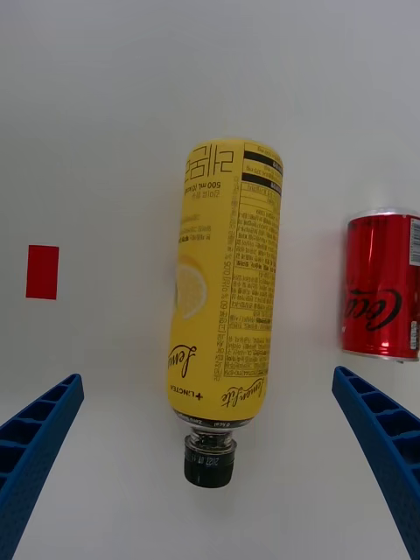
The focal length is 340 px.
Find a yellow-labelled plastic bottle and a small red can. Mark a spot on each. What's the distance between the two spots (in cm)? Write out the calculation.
Yellow-labelled plastic bottle: at (220, 335), depth ≈ 18.8 cm
Small red can: at (382, 259), depth ≈ 23.3 cm
Gap in the image plane ≈ 12.1 cm
Depth gap = 23.3 - 18.8 = 4.5 cm
Total distance = √(gap in the image plane² + depth gap²) = √(12.1² + 4.5²) = 12.9 cm
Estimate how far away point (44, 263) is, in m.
0.229
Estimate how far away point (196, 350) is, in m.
0.190
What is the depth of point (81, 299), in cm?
23.2
